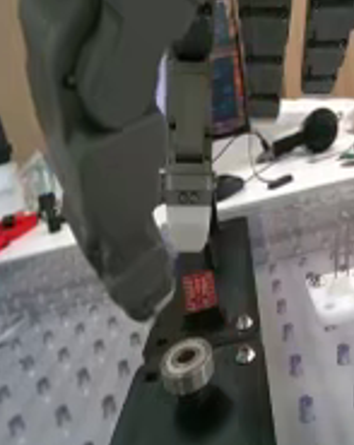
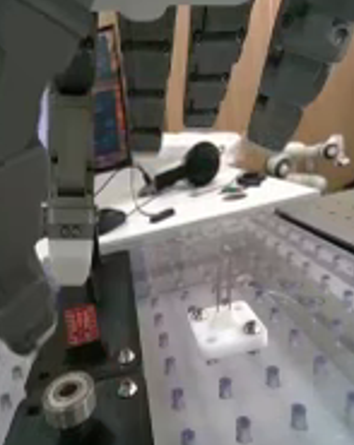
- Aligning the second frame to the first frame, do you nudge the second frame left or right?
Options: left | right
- right
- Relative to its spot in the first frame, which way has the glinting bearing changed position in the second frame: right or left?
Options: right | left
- left
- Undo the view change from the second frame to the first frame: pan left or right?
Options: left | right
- right
